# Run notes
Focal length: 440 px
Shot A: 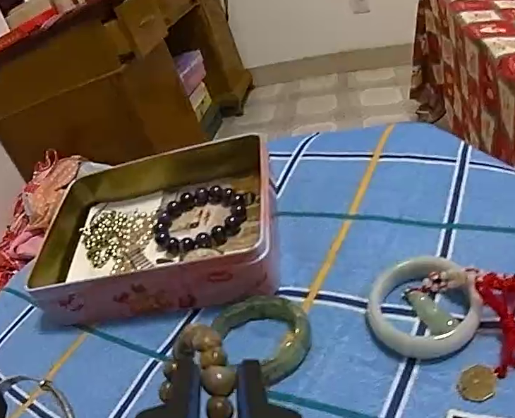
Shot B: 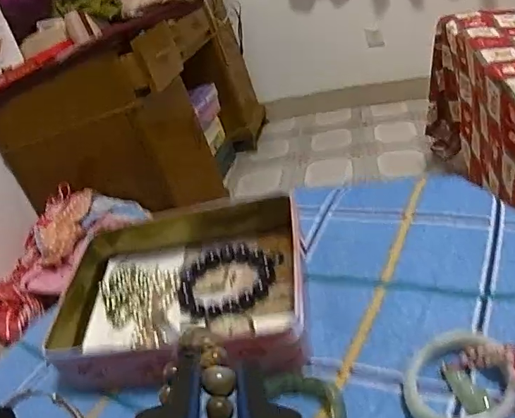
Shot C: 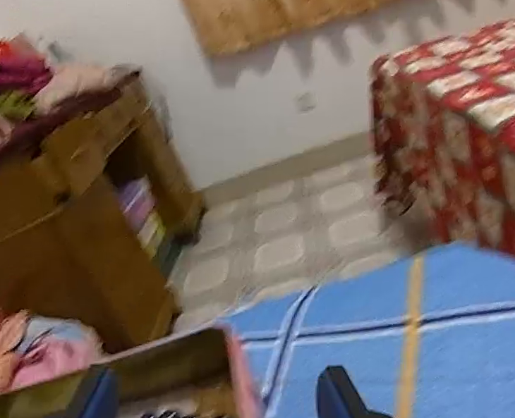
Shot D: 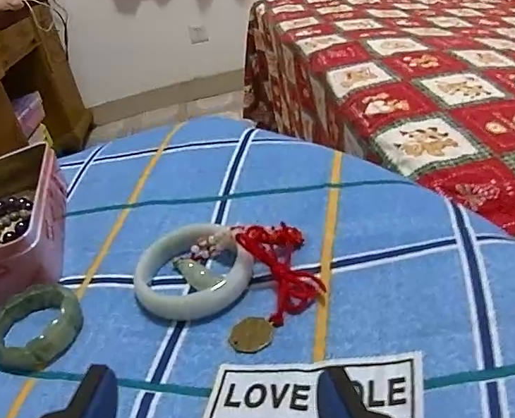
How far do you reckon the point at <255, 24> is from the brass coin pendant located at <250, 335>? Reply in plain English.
The vector from the point at <255, 24> to the brass coin pendant located at <250, 335> has a length of 120.0 cm.
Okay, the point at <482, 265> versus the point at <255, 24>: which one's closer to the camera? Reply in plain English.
Of the point at <482, 265> and the point at <255, 24>, the one in front from the camera's view is the point at <482, 265>.
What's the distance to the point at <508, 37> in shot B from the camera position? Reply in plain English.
The estimated depth of the point at <508, 37> in shot B from the camera is 79.3 cm.
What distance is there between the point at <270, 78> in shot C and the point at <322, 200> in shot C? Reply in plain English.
The point at <270, 78> in shot C and the point at <322, 200> in shot C sit about 62.8 cm from each other.
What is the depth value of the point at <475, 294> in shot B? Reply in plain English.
The depth of the point at <475, 294> in shot B is 27.5 cm.
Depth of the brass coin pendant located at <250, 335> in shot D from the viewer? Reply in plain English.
The depth of the brass coin pendant located at <250, 335> in shot D is 21.5 cm.
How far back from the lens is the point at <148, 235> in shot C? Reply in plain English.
The depth of the point at <148, 235> in shot C is 161.9 cm.
